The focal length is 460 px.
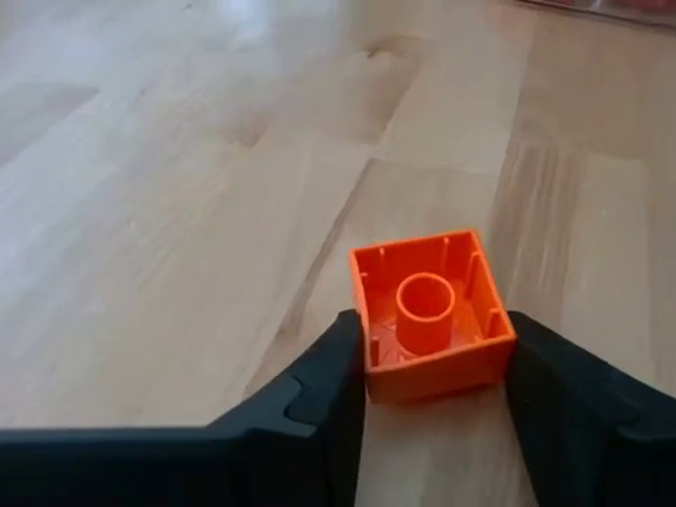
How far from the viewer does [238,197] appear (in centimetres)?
16.3

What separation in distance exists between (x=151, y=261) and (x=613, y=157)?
0.525 ft

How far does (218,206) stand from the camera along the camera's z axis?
0.529ft

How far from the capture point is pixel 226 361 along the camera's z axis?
121mm

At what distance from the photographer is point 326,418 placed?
63 mm

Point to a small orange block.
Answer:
(430,314)

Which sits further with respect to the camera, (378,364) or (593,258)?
(593,258)

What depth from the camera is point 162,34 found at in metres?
0.26

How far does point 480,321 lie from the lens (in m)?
0.10

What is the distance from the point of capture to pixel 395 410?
0.11 metres

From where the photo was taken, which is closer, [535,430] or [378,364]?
[535,430]

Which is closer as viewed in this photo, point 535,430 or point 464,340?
point 535,430

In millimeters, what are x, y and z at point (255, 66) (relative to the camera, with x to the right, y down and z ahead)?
(-39, -89, 224)

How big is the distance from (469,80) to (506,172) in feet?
0.20

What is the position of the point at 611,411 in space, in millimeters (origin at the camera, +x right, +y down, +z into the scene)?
(37, 21, 57)

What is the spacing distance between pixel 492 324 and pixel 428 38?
178 mm

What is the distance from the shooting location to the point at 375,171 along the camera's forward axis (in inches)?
6.44

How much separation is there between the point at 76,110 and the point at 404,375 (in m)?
0.20
